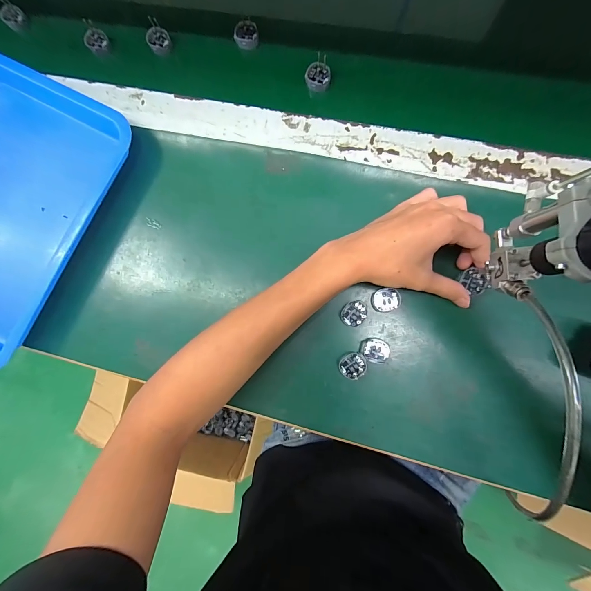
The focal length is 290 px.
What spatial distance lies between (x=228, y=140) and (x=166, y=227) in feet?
0.415

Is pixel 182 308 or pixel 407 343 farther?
pixel 182 308

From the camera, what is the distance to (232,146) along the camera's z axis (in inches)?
13.13

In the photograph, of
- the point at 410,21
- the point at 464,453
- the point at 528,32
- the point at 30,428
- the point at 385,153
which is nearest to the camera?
the point at 464,453

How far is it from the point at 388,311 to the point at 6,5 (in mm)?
639

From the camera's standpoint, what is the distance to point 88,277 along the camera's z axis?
1.143 feet

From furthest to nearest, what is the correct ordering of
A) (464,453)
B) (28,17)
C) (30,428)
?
1. (30,428)
2. (28,17)
3. (464,453)

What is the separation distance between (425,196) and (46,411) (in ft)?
5.791

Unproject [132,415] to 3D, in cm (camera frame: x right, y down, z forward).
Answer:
(-14.6, 10.7, 25.6)

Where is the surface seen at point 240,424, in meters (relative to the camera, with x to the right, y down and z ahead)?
(-0.197, 0.460, 1.026)

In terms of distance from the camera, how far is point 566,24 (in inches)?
18.87

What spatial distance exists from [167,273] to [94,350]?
0.409 feet

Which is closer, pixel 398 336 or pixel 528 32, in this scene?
pixel 398 336

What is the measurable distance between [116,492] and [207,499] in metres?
0.446

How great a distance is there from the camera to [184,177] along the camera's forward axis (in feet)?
1.121

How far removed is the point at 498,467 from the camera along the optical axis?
0.920 ft

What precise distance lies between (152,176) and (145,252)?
9.5 cm

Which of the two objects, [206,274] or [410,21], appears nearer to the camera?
[206,274]

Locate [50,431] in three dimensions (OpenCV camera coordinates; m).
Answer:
(-1.146, 0.637, 1.341)

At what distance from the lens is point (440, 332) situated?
0.298 metres

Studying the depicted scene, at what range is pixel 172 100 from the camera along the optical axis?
356 millimetres

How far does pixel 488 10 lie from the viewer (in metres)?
0.703

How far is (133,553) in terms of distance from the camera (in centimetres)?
19.6
